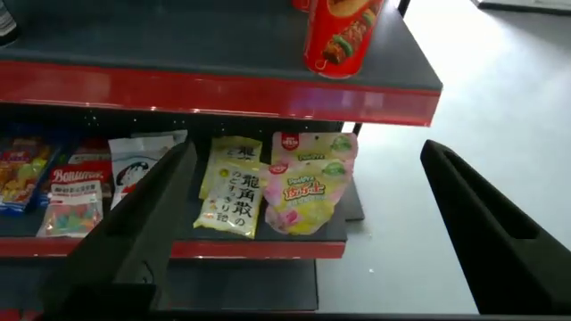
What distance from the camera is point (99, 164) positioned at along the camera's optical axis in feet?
2.18

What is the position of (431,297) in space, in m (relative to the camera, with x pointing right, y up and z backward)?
(0.572, -0.532, -1.178)

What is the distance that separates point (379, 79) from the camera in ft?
1.04

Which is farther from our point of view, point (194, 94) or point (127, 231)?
point (194, 94)

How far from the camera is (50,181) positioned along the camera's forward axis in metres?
0.65

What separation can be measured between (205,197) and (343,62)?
48.8 cm

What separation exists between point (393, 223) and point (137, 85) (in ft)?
4.09

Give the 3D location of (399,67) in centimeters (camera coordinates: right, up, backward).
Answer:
(12.9, 11.1, -33.8)

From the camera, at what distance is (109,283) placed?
0.219 feet

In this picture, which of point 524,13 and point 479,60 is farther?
point 524,13

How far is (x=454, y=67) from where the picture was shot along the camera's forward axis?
6.784 feet

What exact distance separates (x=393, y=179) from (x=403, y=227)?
0.796 feet

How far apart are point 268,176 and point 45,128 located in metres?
0.60

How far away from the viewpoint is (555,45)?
2.42 metres

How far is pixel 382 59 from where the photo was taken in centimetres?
34.3

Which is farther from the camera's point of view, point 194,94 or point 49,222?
point 49,222

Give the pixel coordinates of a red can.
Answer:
(338, 37)

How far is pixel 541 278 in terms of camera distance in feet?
0.23
